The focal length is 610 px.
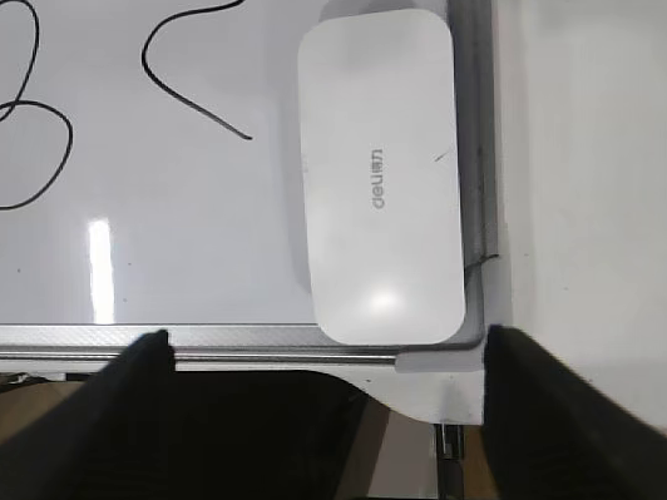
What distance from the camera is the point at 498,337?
11.1 centimetres

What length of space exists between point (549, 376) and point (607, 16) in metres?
0.213

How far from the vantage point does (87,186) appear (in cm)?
29.8

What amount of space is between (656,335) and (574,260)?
0.045 m

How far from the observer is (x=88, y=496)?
8.3 centimetres

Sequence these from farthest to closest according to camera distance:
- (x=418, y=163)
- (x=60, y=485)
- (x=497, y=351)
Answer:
(x=418, y=163) > (x=497, y=351) > (x=60, y=485)

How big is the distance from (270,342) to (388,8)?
6.20 inches

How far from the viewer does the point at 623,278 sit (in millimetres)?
263

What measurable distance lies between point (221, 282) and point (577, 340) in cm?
16.1

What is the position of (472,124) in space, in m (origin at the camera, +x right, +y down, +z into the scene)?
(0.059, -0.054, 0.263)

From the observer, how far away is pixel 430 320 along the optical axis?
0.805 feet

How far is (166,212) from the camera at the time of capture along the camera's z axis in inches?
11.46

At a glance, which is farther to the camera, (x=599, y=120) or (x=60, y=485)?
(x=599, y=120)

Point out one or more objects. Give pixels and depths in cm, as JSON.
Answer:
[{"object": "eraser", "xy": [384, 176], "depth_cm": 23.9}]

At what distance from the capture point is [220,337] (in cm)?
29.1

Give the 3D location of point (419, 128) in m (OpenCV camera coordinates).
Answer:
(0.033, -0.047, 0.235)

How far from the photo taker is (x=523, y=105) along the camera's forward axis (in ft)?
0.869

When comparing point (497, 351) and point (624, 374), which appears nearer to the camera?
point (497, 351)
